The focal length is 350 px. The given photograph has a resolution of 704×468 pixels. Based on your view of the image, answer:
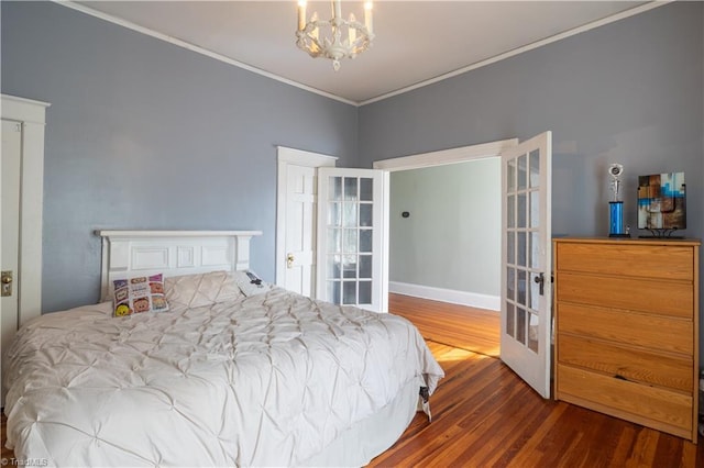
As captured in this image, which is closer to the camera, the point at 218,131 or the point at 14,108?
the point at 14,108

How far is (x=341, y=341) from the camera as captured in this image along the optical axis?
1.79 m

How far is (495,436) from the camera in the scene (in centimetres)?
208

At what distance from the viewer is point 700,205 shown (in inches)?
88.6

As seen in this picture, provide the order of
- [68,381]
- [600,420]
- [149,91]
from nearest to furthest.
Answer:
[68,381]
[600,420]
[149,91]

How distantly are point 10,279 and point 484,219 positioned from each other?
5.38 metres

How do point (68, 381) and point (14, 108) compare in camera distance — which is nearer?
point (68, 381)

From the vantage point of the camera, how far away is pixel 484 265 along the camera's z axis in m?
5.42

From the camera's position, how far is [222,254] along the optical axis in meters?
3.27

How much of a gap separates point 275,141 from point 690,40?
3.37 meters

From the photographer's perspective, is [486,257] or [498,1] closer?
[498,1]

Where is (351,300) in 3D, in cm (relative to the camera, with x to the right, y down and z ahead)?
(-1, 80, 421)

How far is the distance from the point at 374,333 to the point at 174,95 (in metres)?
2.64

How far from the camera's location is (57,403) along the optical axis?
1.09 metres

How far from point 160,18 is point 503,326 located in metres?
3.88

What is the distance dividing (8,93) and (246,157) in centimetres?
171

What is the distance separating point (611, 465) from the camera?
1.82m

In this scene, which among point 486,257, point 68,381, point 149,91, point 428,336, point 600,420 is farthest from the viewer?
point 486,257

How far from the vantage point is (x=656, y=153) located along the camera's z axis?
2.42 meters

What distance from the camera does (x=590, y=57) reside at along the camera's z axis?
2.71 meters

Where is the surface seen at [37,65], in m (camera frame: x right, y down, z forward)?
(-2.15, -1.15, 2.39)

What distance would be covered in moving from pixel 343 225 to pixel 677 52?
10.3ft

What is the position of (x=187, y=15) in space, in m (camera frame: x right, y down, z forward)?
(-1.26, -1.67, 2.67)
